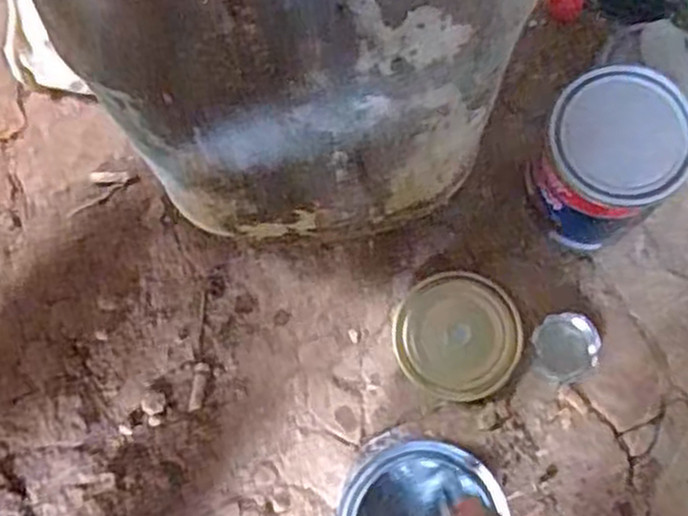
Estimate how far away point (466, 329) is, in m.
0.618
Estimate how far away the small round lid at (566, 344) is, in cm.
62.7
